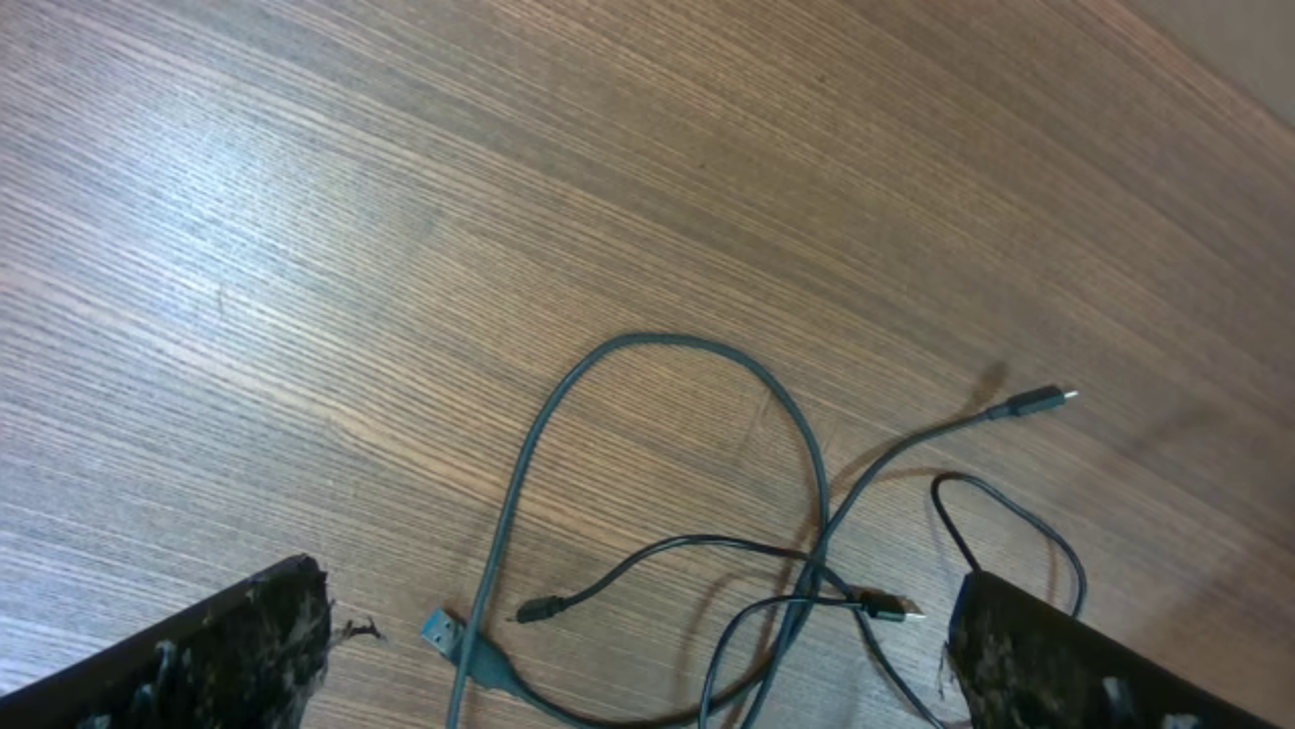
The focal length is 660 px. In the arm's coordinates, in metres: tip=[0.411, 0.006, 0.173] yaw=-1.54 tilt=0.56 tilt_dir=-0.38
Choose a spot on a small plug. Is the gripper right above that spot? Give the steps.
Small plug: at (1045, 397)
Where the gripper would land: (538, 470)
Error right in the image ≈ 0.259 m
Error up in the image ≈ 0.033 m
Image right, in the arm's axes = (cos(yaw), sin(yaw)) = (cos(-1.54), sin(-1.54)) = (0.031, -1.000)
Image up, in the arm's axes = (-sin(yaw), cos(yaw)) = (1.000, 0.031)
Move = error right × image right + error up × image up = 0.259 × (0.031, -1.000) + 0.033 × (1.000, 0.031) = (0.041, -0.258) m
New position = tip + move = (0.411, 0.006) + (0.041, -0.258) = (0.452, -0.252) m
Distance to move = √(0.041² + (-0.258)²) = 0.261 m
Lined up (within 0.02 m)? 0.261 ≥ 0.02, so no
